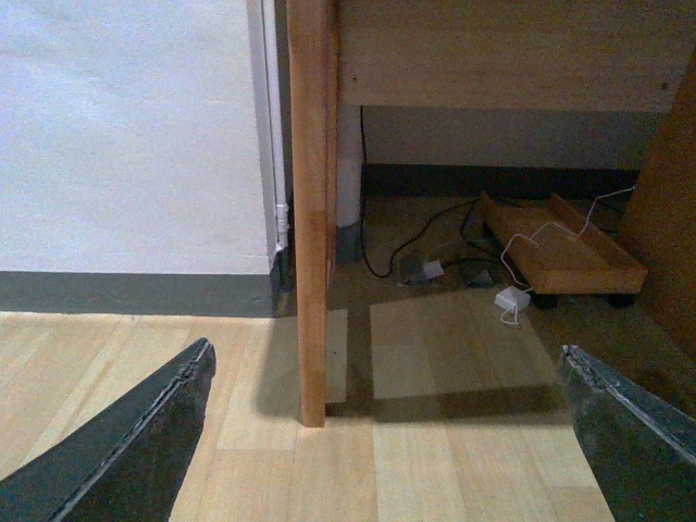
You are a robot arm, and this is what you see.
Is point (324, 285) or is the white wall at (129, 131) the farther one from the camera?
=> the white wall at (129, 131)
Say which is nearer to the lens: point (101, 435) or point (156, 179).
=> point (101, 435)
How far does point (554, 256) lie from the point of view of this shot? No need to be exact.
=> around 39 inches
